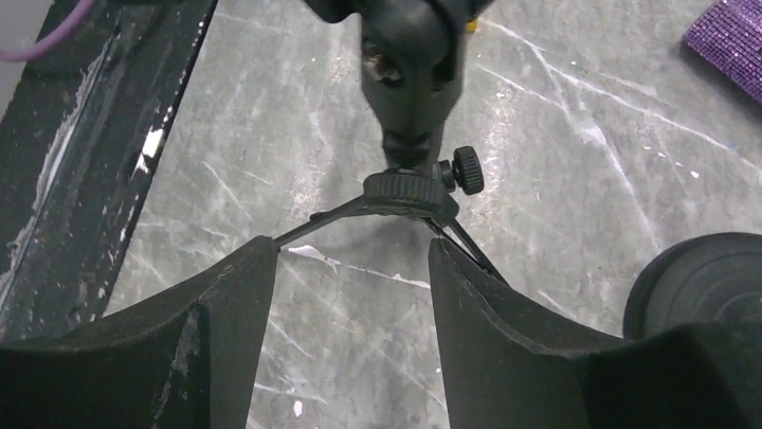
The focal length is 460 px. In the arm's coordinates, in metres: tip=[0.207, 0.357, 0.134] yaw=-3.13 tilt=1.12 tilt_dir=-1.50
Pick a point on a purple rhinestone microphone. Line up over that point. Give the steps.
Purple rhinestone microphone: at (743, 35)
Where the gripper would land: (380, 274)
Error right in the image ≈ 0.199 m
Error up in the image ≈ 0.125 m
Image right, in the arm's axes = (cos(yaw), sin(yaw)) = (cos(-3.13), sin(-3.13)) = (-1.000, -0.012)
Image up, in the arm's axes = (-sin(yaw), cos(yaw)) = (0.012, -1.000)
Move = error right × image right + error up × image up = 0.199 × (-1.000, -0.012) + 0.125 × (0.012, -1.000) = (-0.198, -0.127) m
Goal = tip + move = (0.207, 0.357) + (-0.198, -0.127) = (0.009, 0.230) m
Length of the move = √((-0.198)² + (-0.127)²) = 0.235 m
Lined up before the move (within 0.02 m)? 0.235 ≥ 0.02, so no
